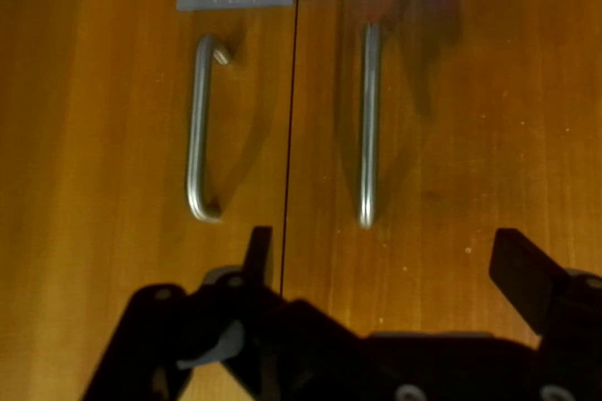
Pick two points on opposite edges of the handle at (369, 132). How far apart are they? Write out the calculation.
Physical size: about 10.0 cm
Edge pixels: (367, 228), (372, 24)
Size in the image = sqrt((372 - 367)^2 + (228 - 24)^2) = 204 px
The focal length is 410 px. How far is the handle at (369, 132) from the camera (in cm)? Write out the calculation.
Distance from the camera = focal length * physical size / size in the image = 410 * 10.0 / 204 = 20.1 cm
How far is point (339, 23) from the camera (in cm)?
23.8
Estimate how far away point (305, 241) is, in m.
0.224
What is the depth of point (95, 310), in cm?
24.1
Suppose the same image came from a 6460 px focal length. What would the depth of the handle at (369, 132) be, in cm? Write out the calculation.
Distance from the camera = focal length * physical size / size in the image = 6460 * 10.0 / 204 = 316.7 cm
